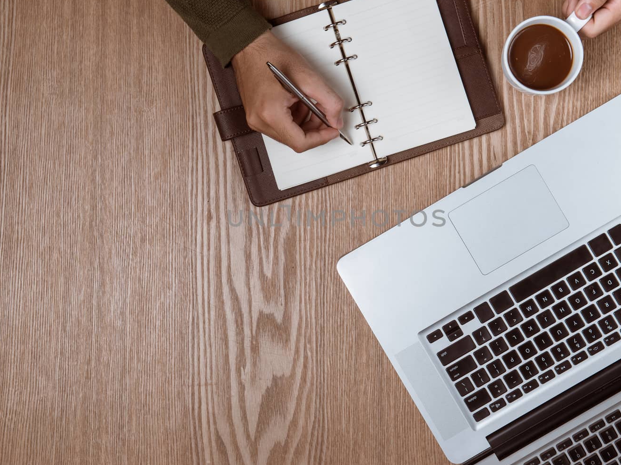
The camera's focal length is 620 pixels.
**Question:** How long would a straight line from the spot at <261, 363> to the metal ring binder at <353, 84> be? [mm]
**Answer:** About 316 millimetres apart.

**Question:** what is distance between the white coffee mug at <570, 36> and the spot at <217, 369>
[mm]
**Answer:** Roughly 504 millimetres in a straight line.

**Question:** Along the viewing direction, how far away is the metal ring binder at <353, 84>? [mm]
**Answer:** That's 657 millimetres.

**Question:** Depth of the white coffee mug from the viewer? [mm]
**Answer:** 618 millimetres.

